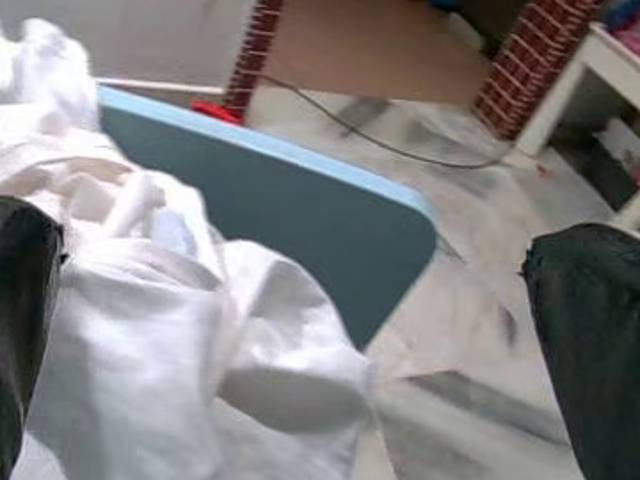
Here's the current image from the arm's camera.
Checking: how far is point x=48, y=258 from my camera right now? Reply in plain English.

Estimated at 9.3 centimeters.

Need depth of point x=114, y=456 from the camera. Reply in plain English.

Roughly 23.1 centimeters.

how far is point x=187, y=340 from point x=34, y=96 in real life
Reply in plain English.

About 24.9 centimeters apart.

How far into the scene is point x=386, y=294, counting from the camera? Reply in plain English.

Approximately 53.3 centimeters.

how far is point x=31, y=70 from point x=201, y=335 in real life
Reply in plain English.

roughly 27.0 centimeters

